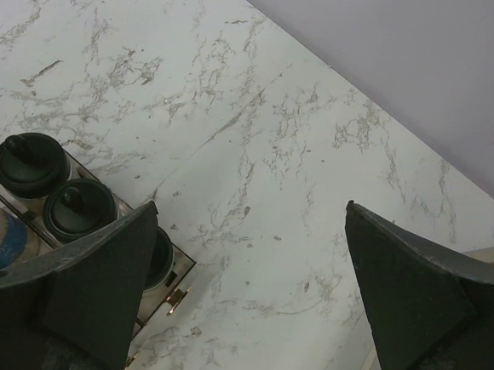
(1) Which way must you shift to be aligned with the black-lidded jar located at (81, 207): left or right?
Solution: Left.
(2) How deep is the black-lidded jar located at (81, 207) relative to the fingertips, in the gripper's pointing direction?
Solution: Roughly 88 millimetres.
